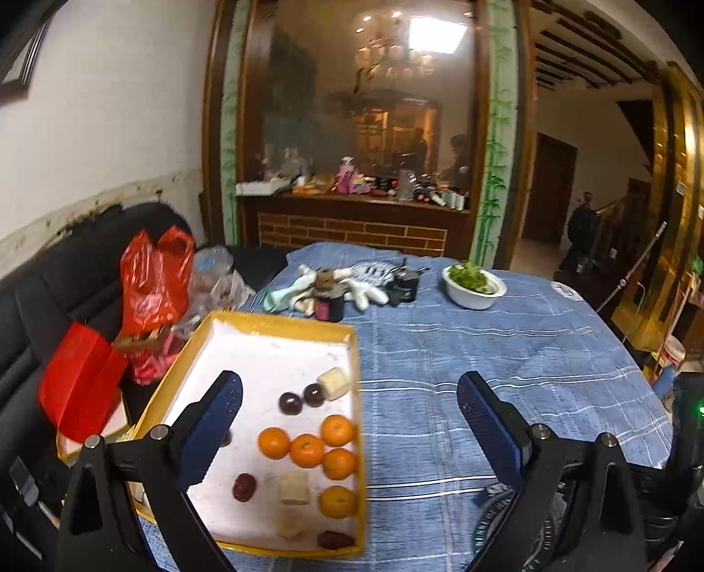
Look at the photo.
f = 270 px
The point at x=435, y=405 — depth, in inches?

The point at x=435, y=405 sits about 12.6 in away.

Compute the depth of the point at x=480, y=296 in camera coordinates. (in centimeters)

The point at x=480, y=296 sits about 51.7 cm away.

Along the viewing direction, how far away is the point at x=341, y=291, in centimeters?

Somewhere near 47.7 cm.

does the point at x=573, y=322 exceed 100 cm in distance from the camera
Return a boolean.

false

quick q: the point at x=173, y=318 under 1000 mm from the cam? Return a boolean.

true

